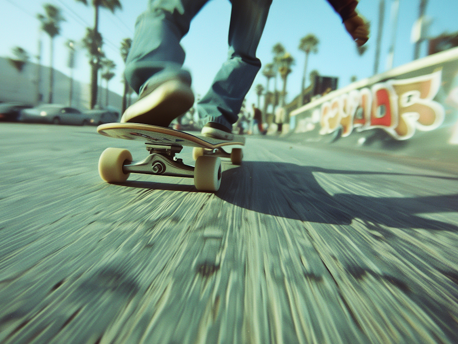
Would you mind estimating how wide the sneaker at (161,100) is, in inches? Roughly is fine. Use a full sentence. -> The sneaker at (161,100) is roughly 3 inches across.
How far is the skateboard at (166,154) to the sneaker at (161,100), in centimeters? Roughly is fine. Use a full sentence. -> From the skateboard at (166,154) to the sneaker at (161,100) it is 16 centimeters.
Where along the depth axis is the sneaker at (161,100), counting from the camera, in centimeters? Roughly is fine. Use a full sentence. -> The sneaker at (161,100) is at a depth of 64 centimeters.
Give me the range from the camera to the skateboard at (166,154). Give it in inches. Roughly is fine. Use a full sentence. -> Measured from the camera, the skateboard at (166,154) is 30 inches away.
